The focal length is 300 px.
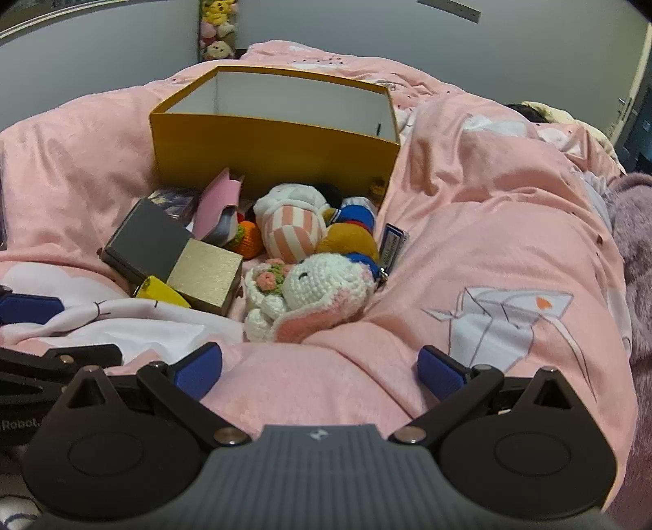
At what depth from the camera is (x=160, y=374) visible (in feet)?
0.26

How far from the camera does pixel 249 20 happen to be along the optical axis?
156.8 cm

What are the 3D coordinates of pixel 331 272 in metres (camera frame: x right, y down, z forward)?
(0.007, -0.001, 0.215)

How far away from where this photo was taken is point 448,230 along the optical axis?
281 millimetres

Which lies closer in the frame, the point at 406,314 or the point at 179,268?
the point at 406,314

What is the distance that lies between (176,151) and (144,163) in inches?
2.19

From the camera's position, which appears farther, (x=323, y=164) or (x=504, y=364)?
(x=323, y=164)

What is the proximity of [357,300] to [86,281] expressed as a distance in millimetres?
216

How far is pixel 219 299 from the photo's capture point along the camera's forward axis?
0.26 m

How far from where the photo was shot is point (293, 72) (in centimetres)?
42.7

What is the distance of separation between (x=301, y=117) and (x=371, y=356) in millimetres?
472

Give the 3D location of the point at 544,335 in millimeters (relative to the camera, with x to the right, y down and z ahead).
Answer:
(126, 35, 137)

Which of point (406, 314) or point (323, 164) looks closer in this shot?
point (406, 314)

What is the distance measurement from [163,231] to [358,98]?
1.242 ft

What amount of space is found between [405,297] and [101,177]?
34.7 centimetres

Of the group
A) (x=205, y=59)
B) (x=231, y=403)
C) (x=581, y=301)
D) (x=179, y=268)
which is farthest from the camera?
(x=205, y=59)

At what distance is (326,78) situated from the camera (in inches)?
16.92

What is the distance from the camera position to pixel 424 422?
0.199 ft

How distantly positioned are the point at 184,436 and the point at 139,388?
0.03 metres

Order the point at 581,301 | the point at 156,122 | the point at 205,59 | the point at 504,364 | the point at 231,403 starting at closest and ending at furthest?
1. the point at 231,403
2. the point at 504,364
3. the point at 581,301
4. the point at 156,122
5. the point at 205,59

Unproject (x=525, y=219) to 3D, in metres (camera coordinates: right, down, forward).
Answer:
(0.194, -0.052, 0.239)

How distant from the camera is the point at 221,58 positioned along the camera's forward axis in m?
1.66

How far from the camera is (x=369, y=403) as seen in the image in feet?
0.37
